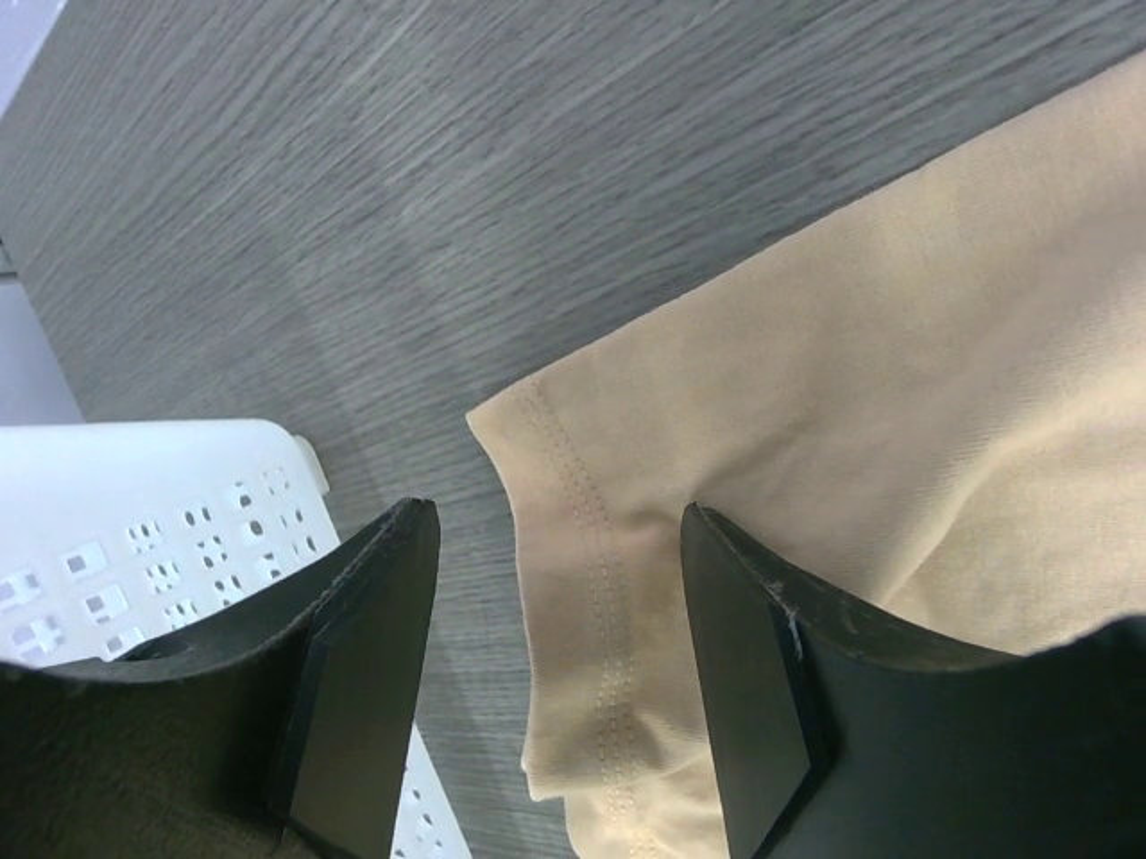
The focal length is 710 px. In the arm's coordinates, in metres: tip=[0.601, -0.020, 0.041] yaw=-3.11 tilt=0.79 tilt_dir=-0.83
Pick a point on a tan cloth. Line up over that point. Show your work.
Tan cloth: at (905, 394)
Going straight down, the gripper lands at: (594, 497)
Gap right in the image ~ 0.062 m
Gap up in the image ~ 0.033 m
Image right, in the arm's axes = (cos(yaw), sin(yaw)) = (cos(-3.11), sin(-3.11)) = (-1.000, -0.032)
Image up, in the arm's axes = (-sin(yaw), cos(yaw)) = (0.032, -1.000)
Move = gap right * image right + gap up * image up = 0.062 * (-1.000, -0.032) + 0.033 * (0.032, -1.000) = (-0.061, -0.035) m
Target = tip + move = (0.601, -0.020) + (-0.061, -0.035) = (0.540, -0.055) m
Length of the move = sqrt((-0.061)**2 + (-0.035)**2) = 0.070 m
Lined up before the move (within 0.02 m)? 0.070 >= 0.02, so no
